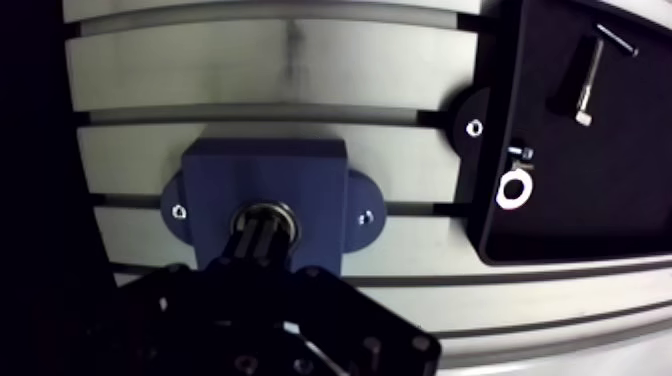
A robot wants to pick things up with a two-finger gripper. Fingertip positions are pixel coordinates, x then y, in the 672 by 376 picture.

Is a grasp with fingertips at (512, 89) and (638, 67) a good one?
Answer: No

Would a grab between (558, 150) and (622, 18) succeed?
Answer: No

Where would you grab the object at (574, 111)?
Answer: [[564, 64], [598, 88]]

